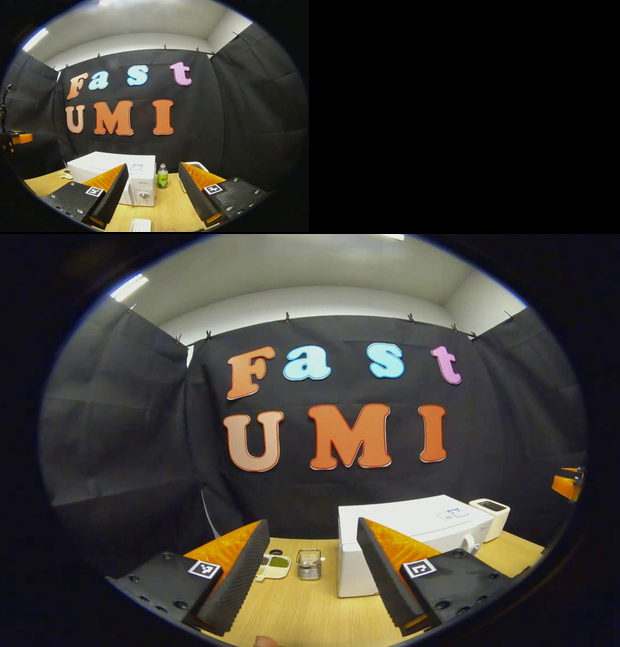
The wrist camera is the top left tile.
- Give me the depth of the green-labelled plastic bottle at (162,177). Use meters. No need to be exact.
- 0.51 m
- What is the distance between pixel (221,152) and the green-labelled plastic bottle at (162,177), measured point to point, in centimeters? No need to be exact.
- 62 cm
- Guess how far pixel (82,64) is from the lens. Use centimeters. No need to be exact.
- 85 cm
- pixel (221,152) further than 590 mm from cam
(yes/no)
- yes
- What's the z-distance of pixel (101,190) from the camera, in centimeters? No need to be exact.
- 6 cm
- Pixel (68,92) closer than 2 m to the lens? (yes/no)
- yes
